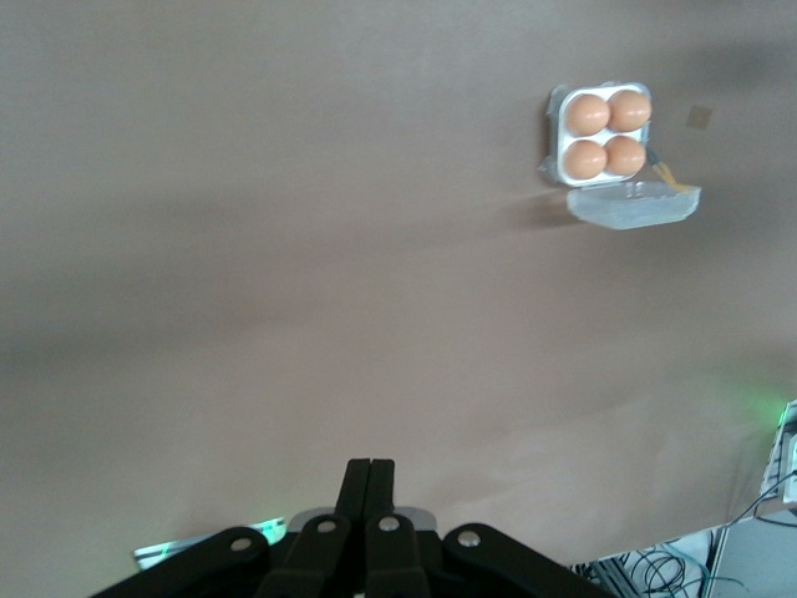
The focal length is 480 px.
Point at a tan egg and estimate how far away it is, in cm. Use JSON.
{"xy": [585, 158], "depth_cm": 50.0}
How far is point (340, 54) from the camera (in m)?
0.457
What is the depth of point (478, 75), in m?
0.492
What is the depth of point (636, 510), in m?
0.824
